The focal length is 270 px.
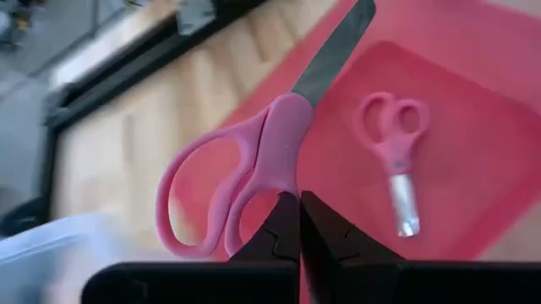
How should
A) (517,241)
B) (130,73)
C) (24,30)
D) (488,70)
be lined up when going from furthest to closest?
(24,30)
(130,73)
(488,70)
(517,241)

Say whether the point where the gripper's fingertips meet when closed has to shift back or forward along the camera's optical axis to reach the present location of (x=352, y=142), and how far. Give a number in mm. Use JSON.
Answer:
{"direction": "forward", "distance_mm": 141}

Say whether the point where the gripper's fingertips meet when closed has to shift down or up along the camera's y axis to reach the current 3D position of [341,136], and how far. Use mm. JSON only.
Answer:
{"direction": "up", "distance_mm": 36}

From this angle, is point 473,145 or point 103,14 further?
point 103,14

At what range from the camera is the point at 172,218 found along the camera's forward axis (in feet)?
0.99

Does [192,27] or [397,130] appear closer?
[397,130]

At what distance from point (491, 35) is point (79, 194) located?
0.49 metres

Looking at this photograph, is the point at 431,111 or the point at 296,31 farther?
the point at 296,31

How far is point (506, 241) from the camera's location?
0.18m

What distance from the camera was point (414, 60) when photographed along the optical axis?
0.25 metres

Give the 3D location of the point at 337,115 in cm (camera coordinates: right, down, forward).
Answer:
(6.3, -3.8, 26.6)

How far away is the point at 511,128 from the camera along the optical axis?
0.663ft

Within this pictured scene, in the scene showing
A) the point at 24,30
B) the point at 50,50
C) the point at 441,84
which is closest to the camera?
the point at 441,84

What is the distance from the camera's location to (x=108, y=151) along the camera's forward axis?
0.39 meters

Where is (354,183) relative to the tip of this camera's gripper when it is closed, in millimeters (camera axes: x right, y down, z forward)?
(61, 6, 127)

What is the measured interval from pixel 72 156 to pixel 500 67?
0.54 metres

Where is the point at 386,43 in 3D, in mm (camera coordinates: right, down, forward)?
(113, -110, 269)

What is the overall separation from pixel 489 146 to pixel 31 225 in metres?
0.54

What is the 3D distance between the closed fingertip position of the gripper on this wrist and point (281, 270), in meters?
0.08

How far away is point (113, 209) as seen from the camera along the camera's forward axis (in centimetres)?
34.8

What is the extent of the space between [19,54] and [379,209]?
415.6 cm

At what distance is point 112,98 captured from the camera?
1.411 feet

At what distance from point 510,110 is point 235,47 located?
0.977ft

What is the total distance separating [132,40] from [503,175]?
50.7cm

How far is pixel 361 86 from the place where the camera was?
26.6 centimetres

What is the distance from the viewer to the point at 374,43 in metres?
0.27

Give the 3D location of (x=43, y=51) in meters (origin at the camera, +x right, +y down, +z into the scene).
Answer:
(-2.376, -1.065, 2.806)
